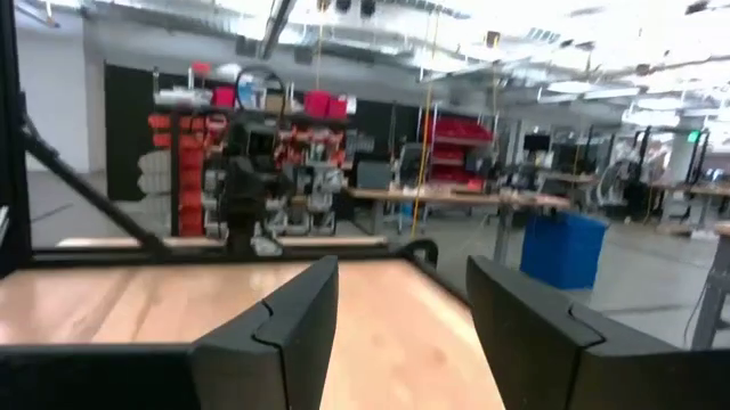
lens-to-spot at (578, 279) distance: 3.11 m
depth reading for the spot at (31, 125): 0.59 m
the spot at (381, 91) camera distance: 5.37 m
